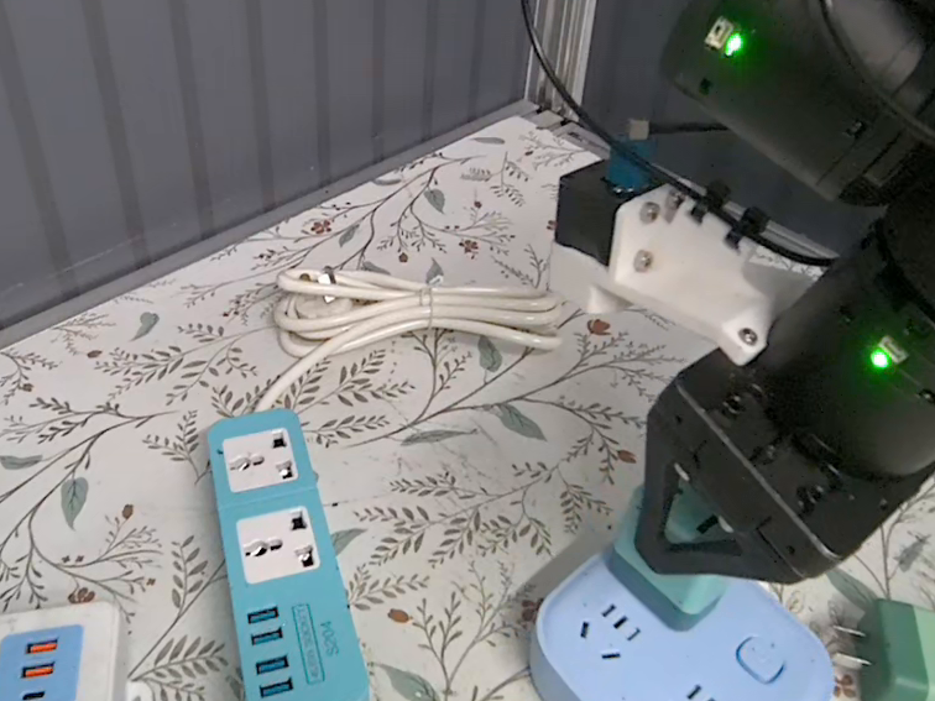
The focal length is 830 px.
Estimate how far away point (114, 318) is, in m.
0.548
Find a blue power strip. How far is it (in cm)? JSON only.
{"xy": [297, 642], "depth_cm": 34.4}
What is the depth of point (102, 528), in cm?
42.6
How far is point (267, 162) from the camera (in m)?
0.654
